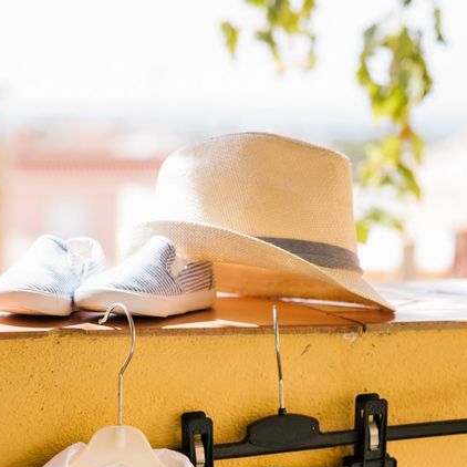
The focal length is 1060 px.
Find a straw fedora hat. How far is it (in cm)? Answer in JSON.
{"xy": [262, 217], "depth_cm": 91.9}
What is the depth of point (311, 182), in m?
0.946
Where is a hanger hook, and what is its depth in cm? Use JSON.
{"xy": [128, 355], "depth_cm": 81.4}
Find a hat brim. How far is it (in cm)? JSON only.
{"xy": [257, 265], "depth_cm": 90.0}
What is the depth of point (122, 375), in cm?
83.1
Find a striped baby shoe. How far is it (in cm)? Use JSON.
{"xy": [152, 283], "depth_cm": 86.1}
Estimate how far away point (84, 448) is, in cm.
82.4
